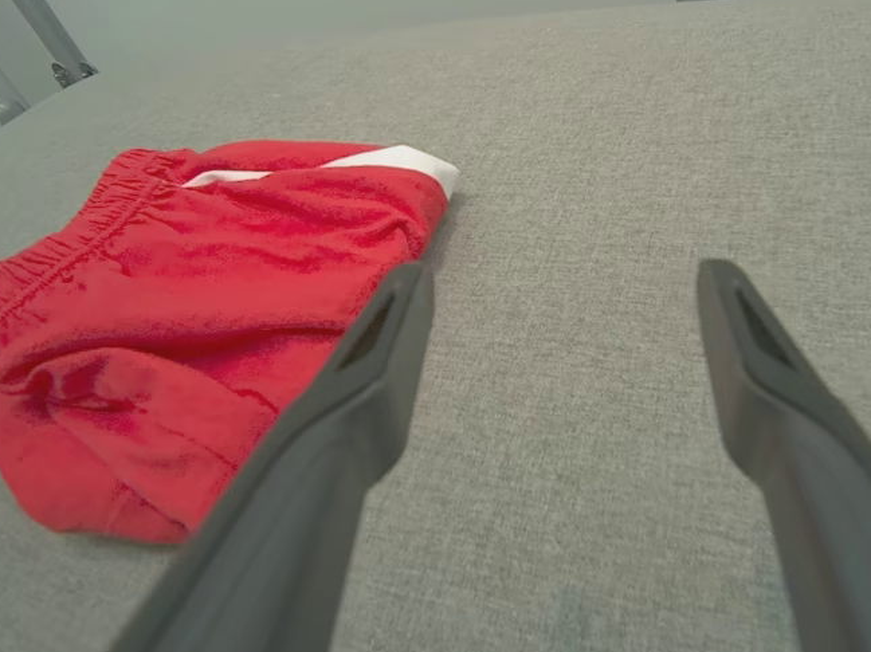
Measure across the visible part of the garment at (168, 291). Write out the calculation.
True span: about 15.0 cm
Endpoints: (10, 486), (289, 143)
Apparent span = sqrt((289 - 10)^2 + (486 - 143)^2) = 442 px
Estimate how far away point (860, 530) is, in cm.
6.5
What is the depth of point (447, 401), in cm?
20.3
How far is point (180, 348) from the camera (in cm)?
20.4
